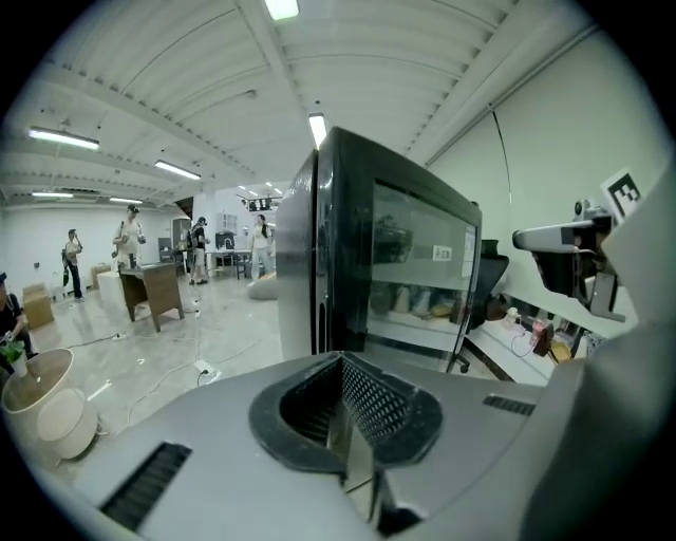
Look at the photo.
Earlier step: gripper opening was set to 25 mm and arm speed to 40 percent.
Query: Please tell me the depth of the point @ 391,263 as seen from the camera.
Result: Somewhere near 0.16m.
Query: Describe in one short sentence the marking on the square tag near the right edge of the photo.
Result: It has a black-and-white blocky pattern, like a fiducial marker.
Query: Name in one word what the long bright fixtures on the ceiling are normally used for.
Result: Lighting
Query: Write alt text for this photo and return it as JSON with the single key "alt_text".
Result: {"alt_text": "Fisheye view from a robot gripper of a tall dark cabinet-like appliance with a glass front in a bright white room, with several people standing in the background."}
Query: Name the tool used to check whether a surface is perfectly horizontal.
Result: A spirit level
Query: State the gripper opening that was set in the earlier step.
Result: 25 mm
